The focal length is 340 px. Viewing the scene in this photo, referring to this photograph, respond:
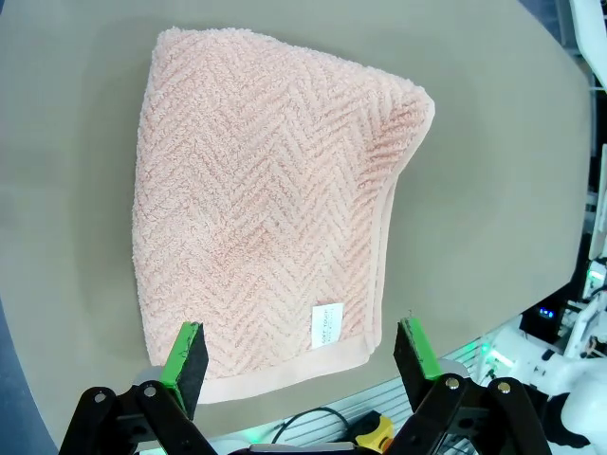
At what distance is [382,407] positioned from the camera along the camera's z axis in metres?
0.66

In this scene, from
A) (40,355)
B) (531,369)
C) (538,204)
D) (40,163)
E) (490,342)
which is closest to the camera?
(40,163)

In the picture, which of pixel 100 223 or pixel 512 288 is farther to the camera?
pixel 512 288

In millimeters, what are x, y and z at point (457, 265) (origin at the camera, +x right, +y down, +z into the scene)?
(209, 45, 434)

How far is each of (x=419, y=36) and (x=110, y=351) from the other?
0.43m

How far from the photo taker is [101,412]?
83mm

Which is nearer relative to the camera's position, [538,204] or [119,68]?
[119,68]

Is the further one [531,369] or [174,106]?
[531,369]

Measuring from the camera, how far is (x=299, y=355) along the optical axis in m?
0.29

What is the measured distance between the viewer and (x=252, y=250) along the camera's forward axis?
24.9 cm

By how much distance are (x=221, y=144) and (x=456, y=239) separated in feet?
1.09

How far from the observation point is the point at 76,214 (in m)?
0.21

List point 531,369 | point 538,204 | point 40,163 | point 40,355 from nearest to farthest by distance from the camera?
1. point 40,163
2. point 40,355
3. point 538,204
4. point 531,369

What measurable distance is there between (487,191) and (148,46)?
1.454 feet

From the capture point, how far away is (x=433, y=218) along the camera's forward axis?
0.39 meters

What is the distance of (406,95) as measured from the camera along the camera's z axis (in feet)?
0.86

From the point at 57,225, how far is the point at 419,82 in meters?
0.36

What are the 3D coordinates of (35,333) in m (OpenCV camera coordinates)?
(-0.207, 0.077, 0.201)

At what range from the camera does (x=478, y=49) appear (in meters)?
0.38

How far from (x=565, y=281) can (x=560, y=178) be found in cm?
34.8

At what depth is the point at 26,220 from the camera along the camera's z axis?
0.19 meters

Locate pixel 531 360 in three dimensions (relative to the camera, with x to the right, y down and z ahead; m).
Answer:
(0.602, 0.337, 0.725)

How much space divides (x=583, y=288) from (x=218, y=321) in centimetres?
188.9
